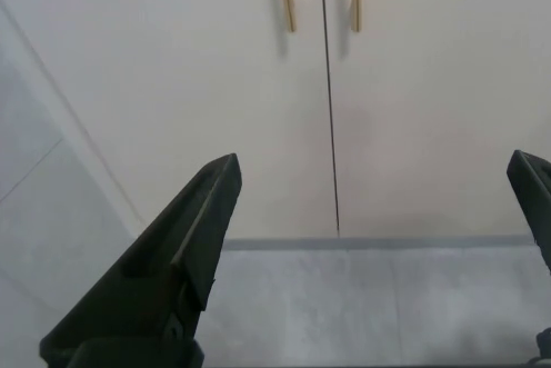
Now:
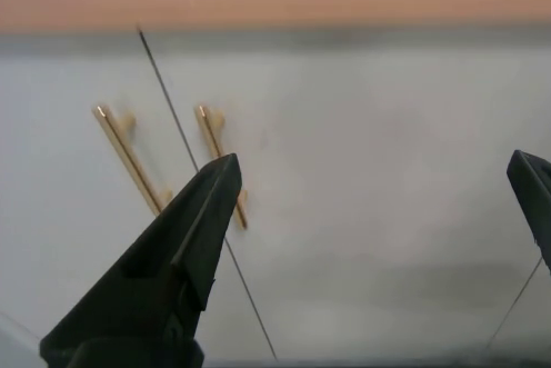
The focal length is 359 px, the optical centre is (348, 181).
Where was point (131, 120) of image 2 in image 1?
out of view
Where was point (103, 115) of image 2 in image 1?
out of view
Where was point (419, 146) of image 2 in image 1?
out of view
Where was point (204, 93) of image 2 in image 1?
out of view
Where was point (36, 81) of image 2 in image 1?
out of view
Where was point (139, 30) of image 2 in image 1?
out of view
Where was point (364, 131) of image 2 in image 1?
out of view
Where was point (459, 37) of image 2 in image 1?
out of view
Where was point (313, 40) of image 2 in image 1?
out of view
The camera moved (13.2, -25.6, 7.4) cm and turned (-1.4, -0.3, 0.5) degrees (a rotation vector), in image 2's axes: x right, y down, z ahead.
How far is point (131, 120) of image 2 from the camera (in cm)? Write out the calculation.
In image 1: out of view, so can't triangulate
Depth ≈ 27.4 cm
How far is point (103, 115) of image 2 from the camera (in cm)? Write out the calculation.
In image 1: out of view, so can't triangulate
Depth ≈ 26.8 cm
